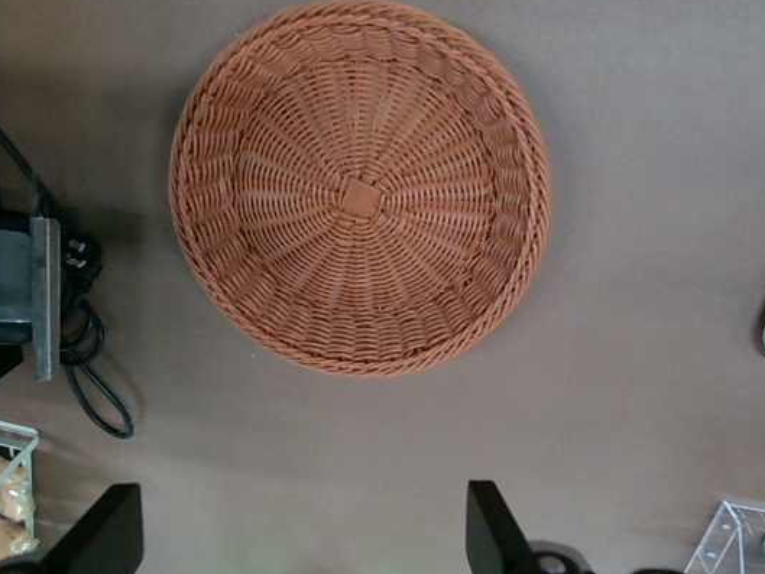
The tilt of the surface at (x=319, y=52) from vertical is 31 deg.
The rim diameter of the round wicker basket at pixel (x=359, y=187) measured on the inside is 27cm.
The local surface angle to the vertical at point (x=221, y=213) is 32 deg.
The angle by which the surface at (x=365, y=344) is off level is 56 deg.
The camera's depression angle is 66 deg.
